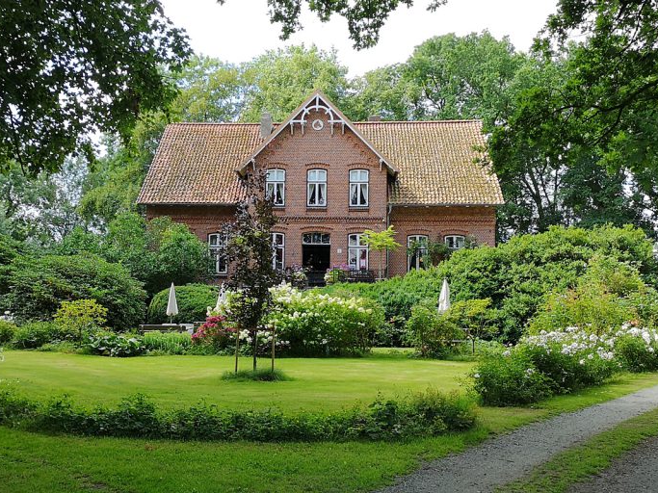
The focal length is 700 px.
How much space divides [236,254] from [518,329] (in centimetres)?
1072

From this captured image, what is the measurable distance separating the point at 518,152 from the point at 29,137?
7356 millimetres

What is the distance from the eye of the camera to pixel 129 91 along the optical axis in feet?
29.1

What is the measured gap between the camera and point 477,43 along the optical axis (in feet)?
153

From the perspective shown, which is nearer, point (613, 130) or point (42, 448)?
point (42, 448)

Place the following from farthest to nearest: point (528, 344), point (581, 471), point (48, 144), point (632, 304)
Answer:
point (632, 304)
point (528, 344)
point (48, 144)
point (581, 471)

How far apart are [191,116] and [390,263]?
2056 cm

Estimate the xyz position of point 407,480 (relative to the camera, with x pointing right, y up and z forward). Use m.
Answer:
(0.74, -2.23, 6.70)

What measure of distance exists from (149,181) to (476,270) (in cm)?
1747

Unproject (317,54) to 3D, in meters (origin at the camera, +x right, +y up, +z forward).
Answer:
(-0.80, 12.91, 46.83)

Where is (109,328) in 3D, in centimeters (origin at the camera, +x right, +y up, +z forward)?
(-677, -254, 2108)

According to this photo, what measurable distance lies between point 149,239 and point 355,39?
20.9 metres

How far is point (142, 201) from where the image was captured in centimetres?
3175

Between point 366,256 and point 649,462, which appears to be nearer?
point 649,462

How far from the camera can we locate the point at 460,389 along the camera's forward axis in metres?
12.1

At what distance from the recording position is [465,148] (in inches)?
1385

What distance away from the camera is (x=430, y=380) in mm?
13295

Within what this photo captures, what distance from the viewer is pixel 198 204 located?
105ft

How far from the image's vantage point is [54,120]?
8.62 m

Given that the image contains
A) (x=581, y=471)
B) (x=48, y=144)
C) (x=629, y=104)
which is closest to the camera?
(x=581, y=471)

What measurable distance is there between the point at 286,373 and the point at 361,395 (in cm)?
302

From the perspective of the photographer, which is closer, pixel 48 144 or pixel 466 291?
pixel 48 144

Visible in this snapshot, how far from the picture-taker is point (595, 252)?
20.7 metres
